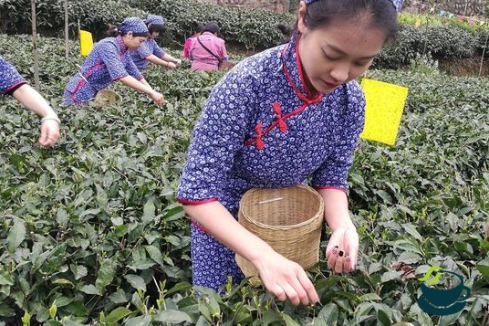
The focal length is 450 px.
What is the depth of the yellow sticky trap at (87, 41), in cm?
457.8
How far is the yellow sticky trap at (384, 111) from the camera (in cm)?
258.2
